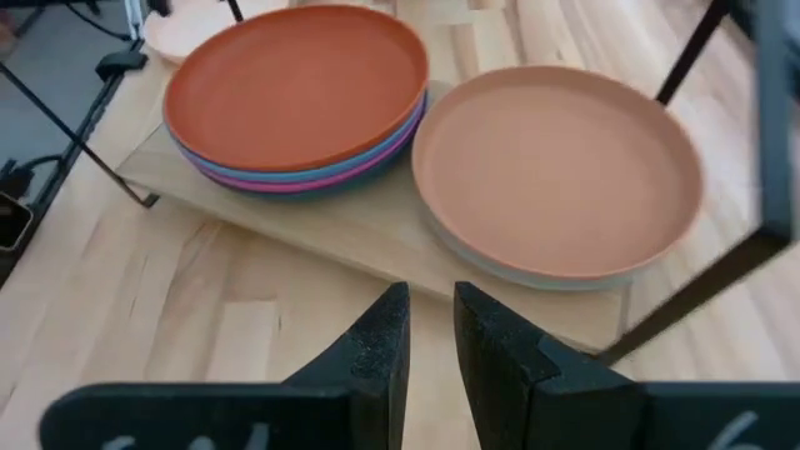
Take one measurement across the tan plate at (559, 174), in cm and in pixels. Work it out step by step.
True size ≈ 18.5 cm
Edges: (415, 142), (700, 203)
Size in pixels = √((700 − 415)² + (203 − 142)²) = 291 px
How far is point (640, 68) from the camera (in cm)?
42.8
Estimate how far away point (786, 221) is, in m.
0.119
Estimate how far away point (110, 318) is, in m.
0.317
